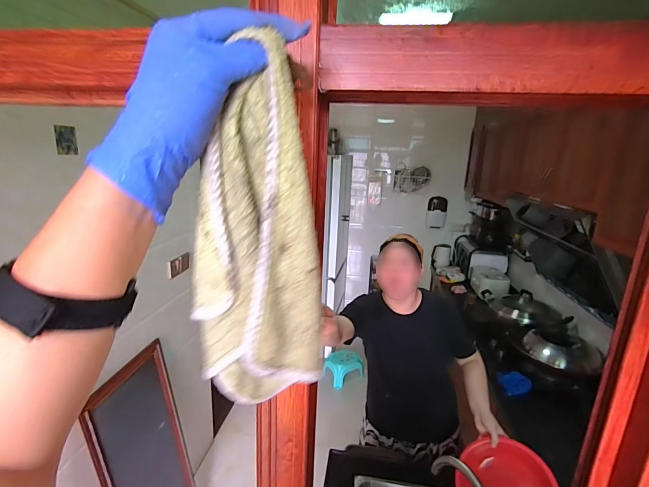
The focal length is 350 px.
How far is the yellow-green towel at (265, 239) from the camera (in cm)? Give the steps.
Endpoints: (248, 28), (258, 403)
Real size ≈ 29.7 cm
Size in the image = √((258 - 248)² + (403 - 28)²) = 375 px
Distance from the camera = focal length × real size / size in the image = 350 × 29.7 / 375 = 27.7 cm
